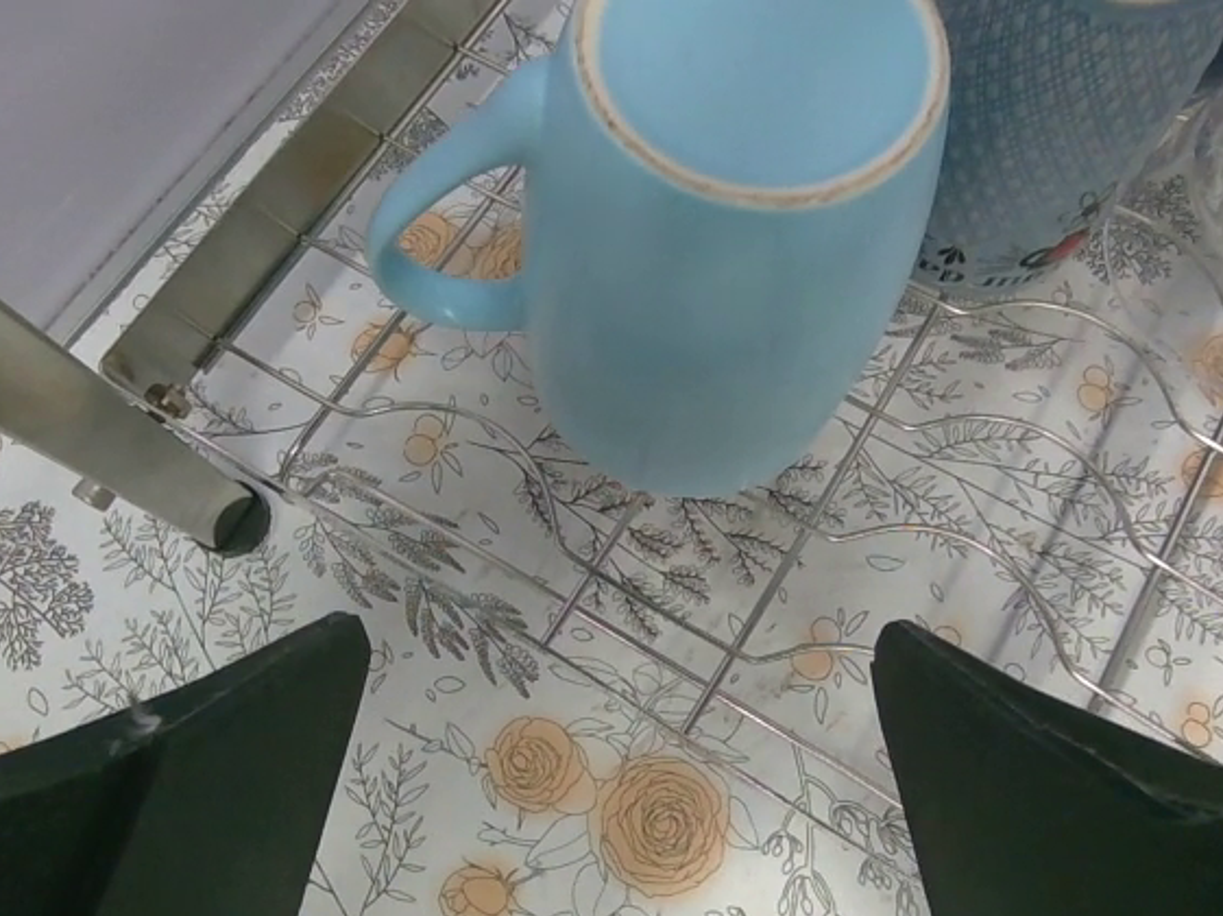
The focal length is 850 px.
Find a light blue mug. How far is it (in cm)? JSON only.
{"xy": [729, 158], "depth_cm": 12.0}
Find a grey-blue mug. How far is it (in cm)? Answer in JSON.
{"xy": [1069, 88], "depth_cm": 16.6}
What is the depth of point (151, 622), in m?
0.255
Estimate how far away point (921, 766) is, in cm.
12.6
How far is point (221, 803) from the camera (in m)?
0.101
